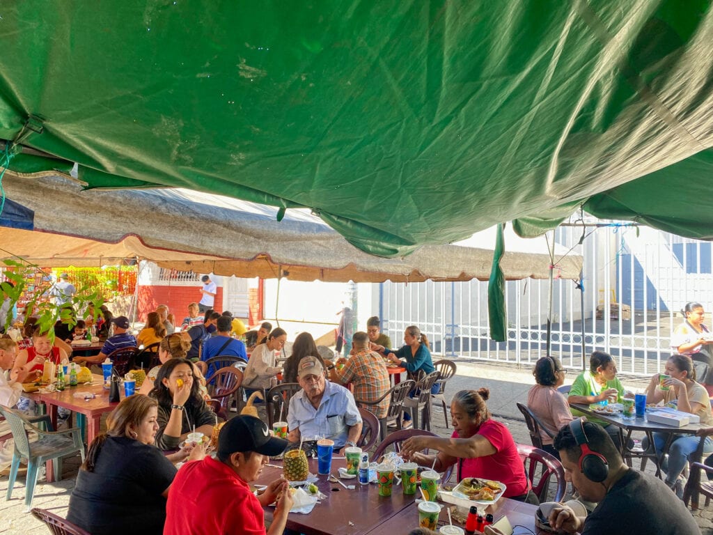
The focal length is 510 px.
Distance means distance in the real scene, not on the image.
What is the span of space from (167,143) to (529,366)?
12.9 meters

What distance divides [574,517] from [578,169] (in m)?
1.79

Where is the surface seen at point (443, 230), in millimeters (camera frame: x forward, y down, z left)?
(3400, -249, -580)

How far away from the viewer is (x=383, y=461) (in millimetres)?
3375

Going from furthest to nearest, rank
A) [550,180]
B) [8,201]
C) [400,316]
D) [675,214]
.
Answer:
[400,316]
[675,214]
[8,201]
[550,180]

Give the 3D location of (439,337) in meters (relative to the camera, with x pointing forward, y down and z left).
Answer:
(16.94, 2.33, -2.75)

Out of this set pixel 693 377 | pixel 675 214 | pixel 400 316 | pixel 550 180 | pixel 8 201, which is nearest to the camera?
pixel 550 180

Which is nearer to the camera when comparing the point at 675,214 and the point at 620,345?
the point at 675,214

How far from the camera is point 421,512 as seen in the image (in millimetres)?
2672

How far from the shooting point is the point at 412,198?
2.46 metres

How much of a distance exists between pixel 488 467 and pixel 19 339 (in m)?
9.14

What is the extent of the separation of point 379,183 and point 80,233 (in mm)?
2164

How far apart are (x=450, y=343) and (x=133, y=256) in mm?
10513

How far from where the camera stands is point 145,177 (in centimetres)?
196

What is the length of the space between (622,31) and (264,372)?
6.77m

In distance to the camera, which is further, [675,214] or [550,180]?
[675,214]

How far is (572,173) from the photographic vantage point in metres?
2.22

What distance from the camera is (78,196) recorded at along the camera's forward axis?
10.4ft

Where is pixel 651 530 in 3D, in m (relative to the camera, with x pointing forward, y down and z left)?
(2.17, 1.12, -1.26)

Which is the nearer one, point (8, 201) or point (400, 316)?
point (8, 201)

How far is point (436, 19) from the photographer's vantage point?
3.39 ft

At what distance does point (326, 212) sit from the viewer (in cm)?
290

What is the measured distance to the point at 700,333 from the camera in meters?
7.54
